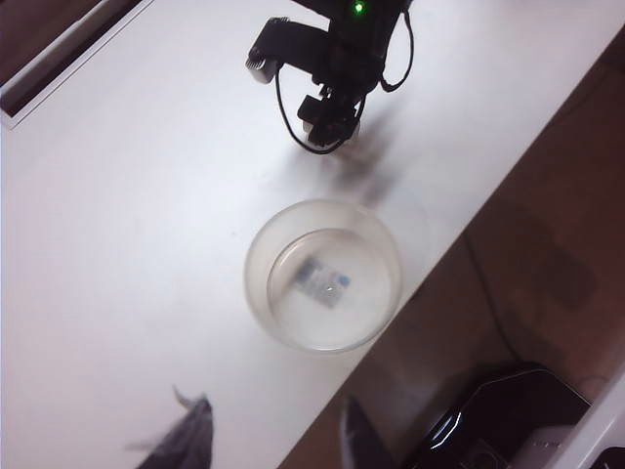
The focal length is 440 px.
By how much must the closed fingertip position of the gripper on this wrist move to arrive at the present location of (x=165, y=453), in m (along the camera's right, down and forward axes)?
(-0.018, 0.001, -0.016)

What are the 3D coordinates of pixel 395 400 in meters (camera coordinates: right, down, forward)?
(0.192, 0.420, 1.134)

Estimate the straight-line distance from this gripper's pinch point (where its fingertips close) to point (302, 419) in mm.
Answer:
391

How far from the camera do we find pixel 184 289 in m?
0.510

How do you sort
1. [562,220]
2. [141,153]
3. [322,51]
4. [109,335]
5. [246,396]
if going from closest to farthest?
[322,51] < [246,396] < [109,335] < [141,153] < [562,220]

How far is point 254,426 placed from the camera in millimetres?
458

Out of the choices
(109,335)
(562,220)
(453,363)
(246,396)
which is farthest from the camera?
(562,220)

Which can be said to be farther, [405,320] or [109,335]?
[405,320]

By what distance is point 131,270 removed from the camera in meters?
0.523

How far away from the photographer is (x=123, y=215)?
54.7 centimetres

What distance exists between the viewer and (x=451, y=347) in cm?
116.2

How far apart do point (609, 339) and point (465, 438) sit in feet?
1.529

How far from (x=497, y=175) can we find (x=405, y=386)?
0.773 metres

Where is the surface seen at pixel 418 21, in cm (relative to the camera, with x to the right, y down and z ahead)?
(13.1, -28.7, 59.9)

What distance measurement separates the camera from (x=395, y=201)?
1.710ft

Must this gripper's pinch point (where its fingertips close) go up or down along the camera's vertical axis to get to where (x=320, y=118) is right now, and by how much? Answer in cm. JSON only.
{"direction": "up", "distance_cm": 14.8}

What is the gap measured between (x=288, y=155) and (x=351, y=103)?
0.502 feet

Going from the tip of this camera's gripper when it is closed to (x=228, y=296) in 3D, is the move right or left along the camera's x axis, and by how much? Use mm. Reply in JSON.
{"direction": "left", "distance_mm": 96}

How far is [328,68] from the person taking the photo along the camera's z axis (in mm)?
402

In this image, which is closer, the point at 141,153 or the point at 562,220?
the point at 141,153

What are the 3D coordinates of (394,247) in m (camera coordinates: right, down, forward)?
(0.083, 0.014, 0.503)

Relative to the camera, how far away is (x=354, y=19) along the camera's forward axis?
14.35 inches

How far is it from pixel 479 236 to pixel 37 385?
108.1 centimetres

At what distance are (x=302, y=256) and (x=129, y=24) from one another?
43.5 cm

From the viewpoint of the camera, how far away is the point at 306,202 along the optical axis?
1.730 ft

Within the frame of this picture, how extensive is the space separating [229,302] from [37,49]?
0.487 meters
